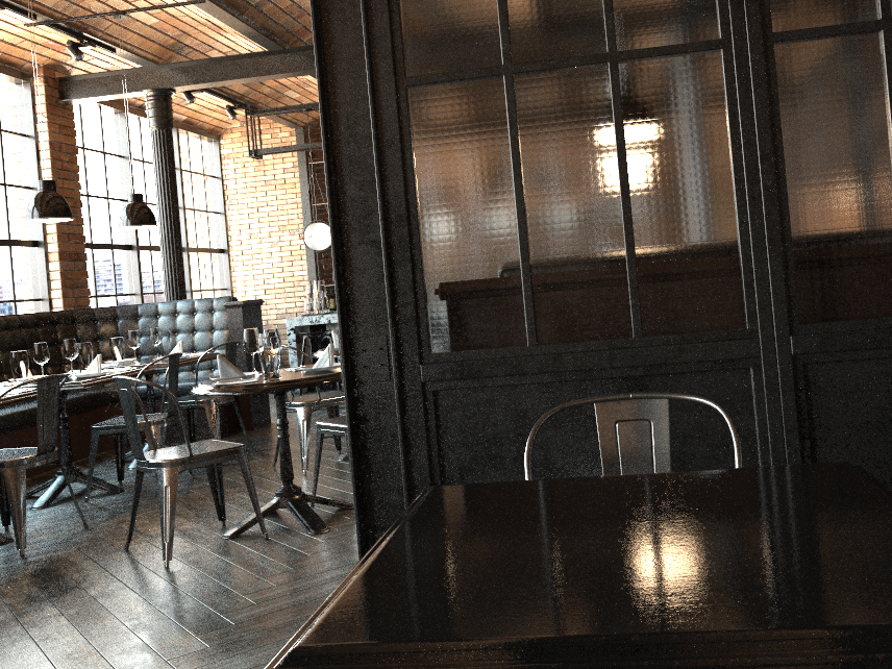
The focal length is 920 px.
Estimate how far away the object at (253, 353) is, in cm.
489.4
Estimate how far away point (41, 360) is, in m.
5.785
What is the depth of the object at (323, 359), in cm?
481.3
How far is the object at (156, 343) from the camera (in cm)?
718.7
